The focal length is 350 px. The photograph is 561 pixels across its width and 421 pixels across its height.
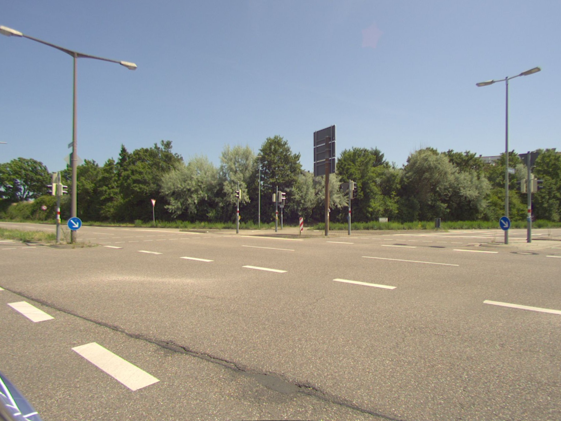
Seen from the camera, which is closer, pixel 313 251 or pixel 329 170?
pixel 313 251

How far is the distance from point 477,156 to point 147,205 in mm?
42386

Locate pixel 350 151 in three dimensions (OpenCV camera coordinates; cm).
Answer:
(811, -665, 4066)

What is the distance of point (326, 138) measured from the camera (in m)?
21.8

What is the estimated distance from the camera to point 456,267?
356 inches

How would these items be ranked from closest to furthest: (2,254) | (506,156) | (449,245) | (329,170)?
(2,254)
(449,245)
(329,170)
(506,156)

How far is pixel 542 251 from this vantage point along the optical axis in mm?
12514

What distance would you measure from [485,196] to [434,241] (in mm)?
32619

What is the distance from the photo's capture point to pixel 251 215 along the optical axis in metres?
38.2

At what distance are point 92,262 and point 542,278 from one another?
38.3 ft

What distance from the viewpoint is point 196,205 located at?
39.7 metres

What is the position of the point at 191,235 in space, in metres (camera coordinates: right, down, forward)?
(-5.49, 1.52, 21.54)

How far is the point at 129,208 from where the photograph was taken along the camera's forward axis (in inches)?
1766

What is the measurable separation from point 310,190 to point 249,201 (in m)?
6.74

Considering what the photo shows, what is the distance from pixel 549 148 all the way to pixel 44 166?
9975cm

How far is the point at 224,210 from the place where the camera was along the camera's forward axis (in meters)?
38.2

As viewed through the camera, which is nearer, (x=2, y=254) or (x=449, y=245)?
(x=2, y=254)

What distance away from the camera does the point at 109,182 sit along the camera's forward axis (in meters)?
48.1

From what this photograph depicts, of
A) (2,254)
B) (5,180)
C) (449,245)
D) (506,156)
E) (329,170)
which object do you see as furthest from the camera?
(5,180)

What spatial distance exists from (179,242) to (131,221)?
31.2 meters

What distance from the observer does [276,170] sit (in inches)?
1493

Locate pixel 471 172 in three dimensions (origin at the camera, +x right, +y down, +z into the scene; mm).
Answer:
(24866, -4779, 45715)

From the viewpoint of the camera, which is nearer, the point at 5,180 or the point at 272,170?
the point at 272,170
